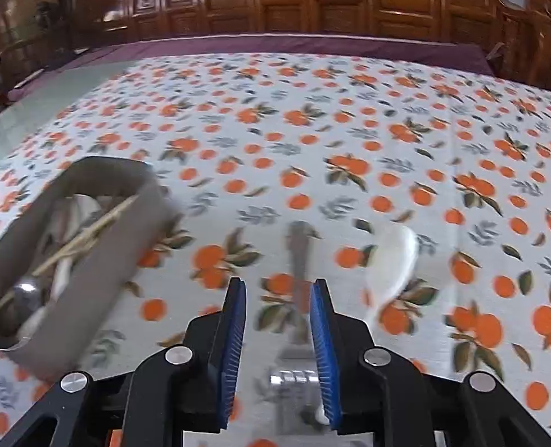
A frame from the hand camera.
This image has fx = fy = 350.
Is the spot at 203,219 out past 40cm from the camera? Yes or no?
Answer:
No
Which lies at a shorter distance from the camera: the spot at 384,373 or the spot at 247,156?
Answer:
spot at 384,373
So how far is the spot at 247,156 from the spot at 512,269? (in cm)
Answer:
29.6
What's nearer the camera in this picture, the spot at 512,269 or the spot at 162,67?
Answer:
spot at 512,269
Which is further off, the spot at 317,277 or the spot at 59,17?
Answer:
spot at 59,17
